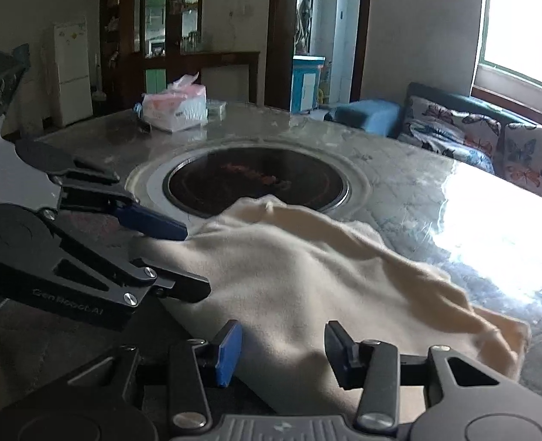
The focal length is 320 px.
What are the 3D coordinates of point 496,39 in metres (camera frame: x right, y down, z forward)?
(1.793, -1.546, 1.789)

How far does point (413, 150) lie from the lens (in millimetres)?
550

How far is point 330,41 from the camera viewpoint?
3728mm

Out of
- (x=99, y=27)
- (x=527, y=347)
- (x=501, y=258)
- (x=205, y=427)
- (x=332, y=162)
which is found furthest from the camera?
(x=99, y=27)

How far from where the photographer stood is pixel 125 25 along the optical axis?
10.556ft

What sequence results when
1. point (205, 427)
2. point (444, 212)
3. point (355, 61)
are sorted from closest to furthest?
point (205, 427), point (444, 212), point (355, 61)

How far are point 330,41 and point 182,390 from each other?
4462 millimetres

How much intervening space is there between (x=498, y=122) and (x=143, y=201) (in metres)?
1.929

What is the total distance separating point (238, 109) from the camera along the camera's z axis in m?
0.733

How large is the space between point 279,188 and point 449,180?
0.272 meters

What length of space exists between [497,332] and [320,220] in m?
0.165

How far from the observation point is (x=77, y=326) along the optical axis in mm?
186

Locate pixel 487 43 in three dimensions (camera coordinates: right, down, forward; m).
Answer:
(1.733, -1.516, 1.852)

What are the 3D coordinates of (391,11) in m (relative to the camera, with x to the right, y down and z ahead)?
(0.774, -1.418, 1.682)

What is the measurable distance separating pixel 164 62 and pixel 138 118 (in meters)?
1.998

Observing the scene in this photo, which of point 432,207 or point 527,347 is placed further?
point 432,207

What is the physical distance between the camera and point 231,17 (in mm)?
2374

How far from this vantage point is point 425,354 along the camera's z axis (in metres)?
0.156

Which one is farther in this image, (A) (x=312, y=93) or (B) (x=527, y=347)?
(A) (x=312, y=93)

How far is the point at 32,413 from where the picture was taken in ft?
0.149

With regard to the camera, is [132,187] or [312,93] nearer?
[132,187]

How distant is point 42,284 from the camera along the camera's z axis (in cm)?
10.1

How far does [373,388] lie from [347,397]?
0.068 meters
